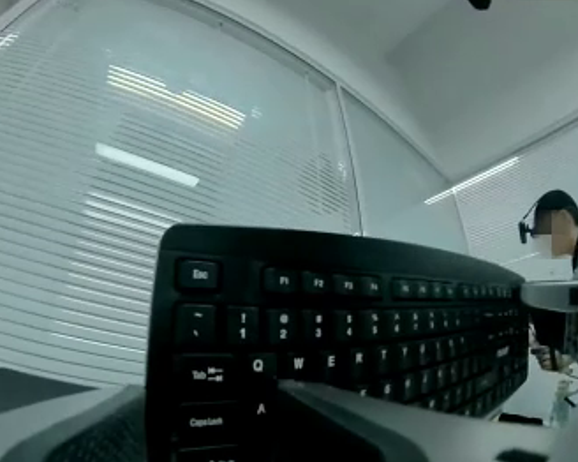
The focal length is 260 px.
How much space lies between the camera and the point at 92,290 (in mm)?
355

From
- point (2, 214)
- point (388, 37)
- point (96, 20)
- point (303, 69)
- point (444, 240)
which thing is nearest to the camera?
point (2, 214)

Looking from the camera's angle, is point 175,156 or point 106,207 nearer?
point 106,207

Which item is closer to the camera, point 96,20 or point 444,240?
point 96,20

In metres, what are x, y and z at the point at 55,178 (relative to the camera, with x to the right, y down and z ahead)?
(-0.424, -0.112, 0.370)

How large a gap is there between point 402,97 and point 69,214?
7.687ft

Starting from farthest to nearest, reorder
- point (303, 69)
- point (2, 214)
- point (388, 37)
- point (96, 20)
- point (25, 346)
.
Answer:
point (388, 37) → point (303, 69) → point (96, 20) → point (2, 214) → point (25, 346)

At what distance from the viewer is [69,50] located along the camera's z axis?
0.477m

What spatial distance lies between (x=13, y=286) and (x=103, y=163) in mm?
301

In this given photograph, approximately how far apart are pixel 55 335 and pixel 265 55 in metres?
1.226

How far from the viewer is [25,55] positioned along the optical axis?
1.273ft

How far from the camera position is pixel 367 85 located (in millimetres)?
1595

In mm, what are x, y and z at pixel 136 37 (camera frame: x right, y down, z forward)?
(-422, -621, 644)

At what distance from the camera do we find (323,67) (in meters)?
1.259

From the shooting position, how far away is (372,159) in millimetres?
1212

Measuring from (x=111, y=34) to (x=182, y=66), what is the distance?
0.788 feet

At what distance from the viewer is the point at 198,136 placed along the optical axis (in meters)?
0.641

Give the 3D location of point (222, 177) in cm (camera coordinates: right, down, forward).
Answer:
(-15.9, -13.6, 64.2)

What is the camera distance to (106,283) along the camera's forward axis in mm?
376

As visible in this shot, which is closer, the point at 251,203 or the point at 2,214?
the point at 2,214

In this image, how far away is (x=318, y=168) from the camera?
92.3 centimetres

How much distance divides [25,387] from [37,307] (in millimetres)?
130

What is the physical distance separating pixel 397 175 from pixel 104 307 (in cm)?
135.0
